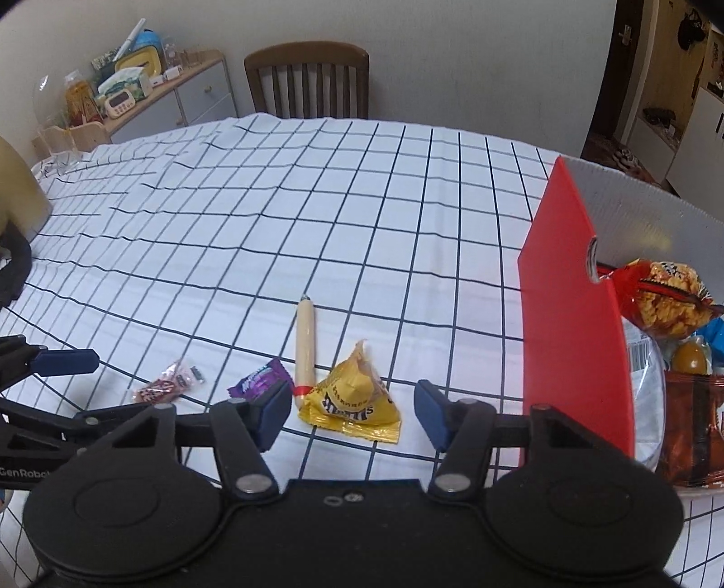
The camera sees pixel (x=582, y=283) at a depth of 14.2 cm.
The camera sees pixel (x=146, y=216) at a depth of 34.0 cm.
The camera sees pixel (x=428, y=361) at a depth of 22.0 cm.
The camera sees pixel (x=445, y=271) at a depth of 26.5 cm.
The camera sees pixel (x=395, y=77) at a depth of 88.8 cm.
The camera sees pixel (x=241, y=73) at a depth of 92.1 cm.
